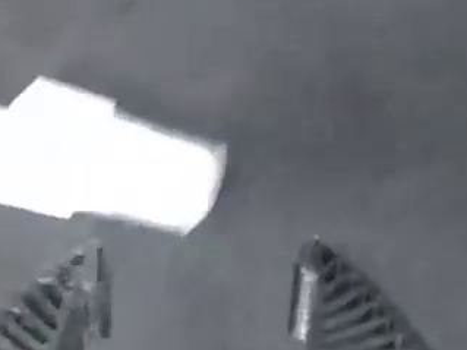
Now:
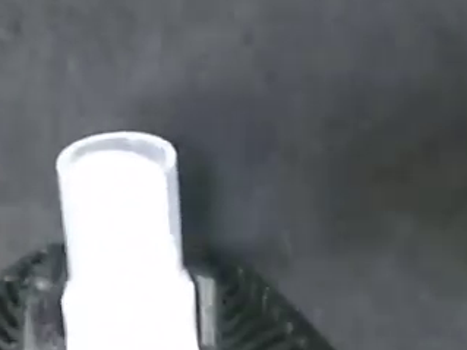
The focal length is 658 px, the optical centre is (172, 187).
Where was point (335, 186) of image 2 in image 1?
[351, 73]
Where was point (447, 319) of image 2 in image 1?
out of view
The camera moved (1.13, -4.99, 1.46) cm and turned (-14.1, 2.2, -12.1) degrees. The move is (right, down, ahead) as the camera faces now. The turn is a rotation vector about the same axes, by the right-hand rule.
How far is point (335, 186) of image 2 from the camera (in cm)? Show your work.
In image 1: (351, 73)
Lens distortion: small
Without the rotation = (351, 73) rotated by (14.1, -2.2, 12.1) degrees = (374, -60)
Parallax in y = -60 - 186 = -246 px
Pixels from centre = -60 - 187 = -247 px
Depth = (focal length * move down - pixels from centre * move ahead) / parallax = (658 * (-4.99) - (-247) * 1.46) / (-246) = (-3283.42 - (-360.62)) / (-246) = -2922.8 / (-246) = 11.9 cm
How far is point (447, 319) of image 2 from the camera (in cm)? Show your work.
In image 1: out of view, so can't triangulate
Depth by eye ~ 13.5 cm
